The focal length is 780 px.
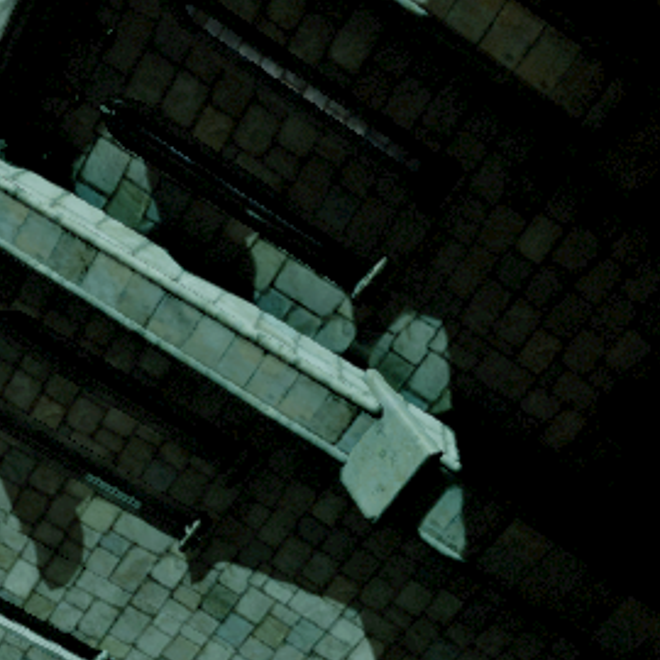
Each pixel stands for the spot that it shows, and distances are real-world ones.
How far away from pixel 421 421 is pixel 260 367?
4.81ft

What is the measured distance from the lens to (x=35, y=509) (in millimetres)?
7656

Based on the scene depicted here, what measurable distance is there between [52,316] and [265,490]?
2500 mm

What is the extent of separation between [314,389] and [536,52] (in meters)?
3.08

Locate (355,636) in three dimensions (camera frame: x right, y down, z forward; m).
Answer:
(0.26, 3.05, 7.78)

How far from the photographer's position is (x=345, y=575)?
7576 millimetres

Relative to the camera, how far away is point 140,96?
6.20m

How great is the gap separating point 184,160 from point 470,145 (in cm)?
236

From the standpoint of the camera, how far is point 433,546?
6.48 meters

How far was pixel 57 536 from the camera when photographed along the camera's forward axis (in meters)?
7.75

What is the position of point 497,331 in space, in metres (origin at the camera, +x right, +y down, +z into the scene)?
(1.42, 0.01, 6.61)

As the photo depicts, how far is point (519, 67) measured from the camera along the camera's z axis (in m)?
5.48

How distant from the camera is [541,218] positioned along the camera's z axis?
6.27m

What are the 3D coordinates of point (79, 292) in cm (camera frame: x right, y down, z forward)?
(-200, -30, 629)

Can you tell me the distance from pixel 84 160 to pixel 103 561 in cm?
396

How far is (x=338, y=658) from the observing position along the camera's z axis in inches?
311

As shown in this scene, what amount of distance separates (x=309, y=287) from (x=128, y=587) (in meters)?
3.72

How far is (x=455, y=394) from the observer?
6.84 meters

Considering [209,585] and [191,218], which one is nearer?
[191,218]
